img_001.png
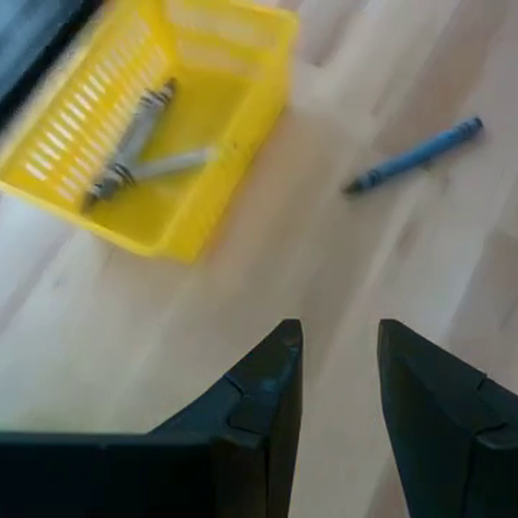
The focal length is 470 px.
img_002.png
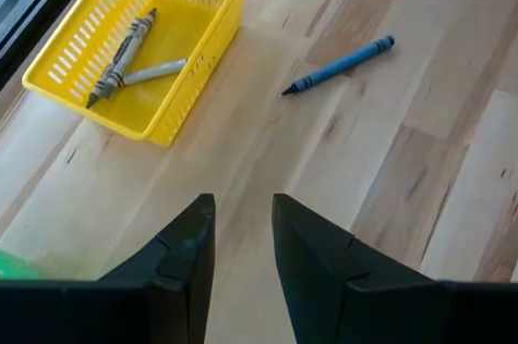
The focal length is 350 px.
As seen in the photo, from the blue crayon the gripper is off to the left.
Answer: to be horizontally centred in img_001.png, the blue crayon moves left.
